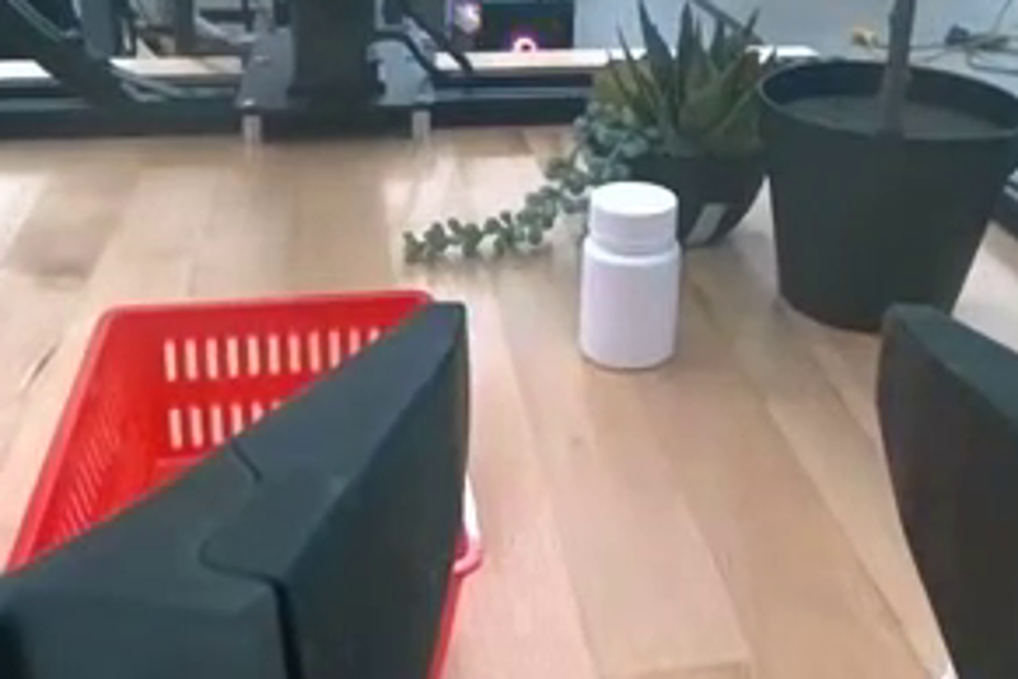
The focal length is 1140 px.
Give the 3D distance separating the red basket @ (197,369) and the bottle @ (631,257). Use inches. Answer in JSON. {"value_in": 6.8}
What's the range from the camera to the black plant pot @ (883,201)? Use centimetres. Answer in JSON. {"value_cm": 48.4}
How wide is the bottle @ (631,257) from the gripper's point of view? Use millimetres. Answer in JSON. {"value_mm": 40}
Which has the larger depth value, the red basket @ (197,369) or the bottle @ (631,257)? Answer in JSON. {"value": "bottle"}
